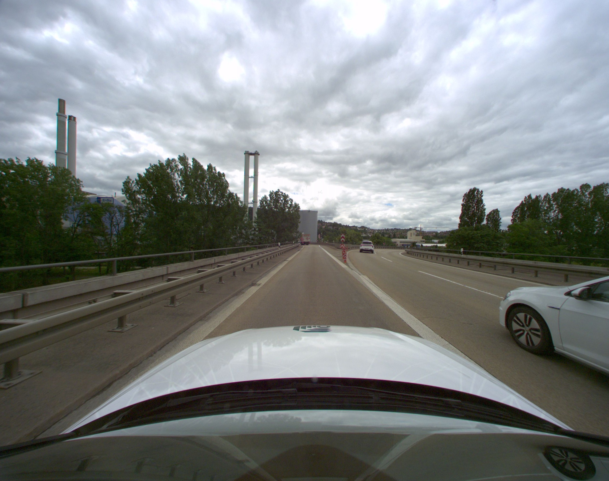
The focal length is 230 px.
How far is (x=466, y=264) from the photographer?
1704cm

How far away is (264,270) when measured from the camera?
10861mm

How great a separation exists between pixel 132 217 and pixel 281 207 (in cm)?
3009

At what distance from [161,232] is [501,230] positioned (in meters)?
81.5

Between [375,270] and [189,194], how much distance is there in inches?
1480

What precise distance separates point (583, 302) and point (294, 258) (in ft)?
55.3

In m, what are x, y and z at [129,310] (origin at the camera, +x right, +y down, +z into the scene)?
(-2.64, 1.03, 3.35)

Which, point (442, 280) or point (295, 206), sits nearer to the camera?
point (442, 280)

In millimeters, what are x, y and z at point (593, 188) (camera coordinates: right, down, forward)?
(78521, -13710, 62885)

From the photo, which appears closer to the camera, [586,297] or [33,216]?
[586,297]

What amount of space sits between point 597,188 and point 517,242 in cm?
3191

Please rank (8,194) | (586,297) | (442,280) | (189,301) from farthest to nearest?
(8,194)
(442,280)
(189,301)
(586,297)

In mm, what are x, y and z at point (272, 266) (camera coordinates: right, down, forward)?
(-1992, 1506, 12645)

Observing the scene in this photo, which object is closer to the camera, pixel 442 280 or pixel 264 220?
pixel 442 280

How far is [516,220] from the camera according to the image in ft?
214

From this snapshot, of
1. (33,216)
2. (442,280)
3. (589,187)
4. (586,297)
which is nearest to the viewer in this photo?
(586,297)

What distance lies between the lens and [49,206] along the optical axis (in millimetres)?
41179

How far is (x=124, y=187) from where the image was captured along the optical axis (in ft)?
137

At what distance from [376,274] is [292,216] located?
3610cm

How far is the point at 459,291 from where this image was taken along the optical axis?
23.2 feet

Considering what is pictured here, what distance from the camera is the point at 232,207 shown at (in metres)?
42.5

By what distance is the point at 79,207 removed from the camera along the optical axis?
41918 mm

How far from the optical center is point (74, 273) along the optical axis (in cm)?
4423
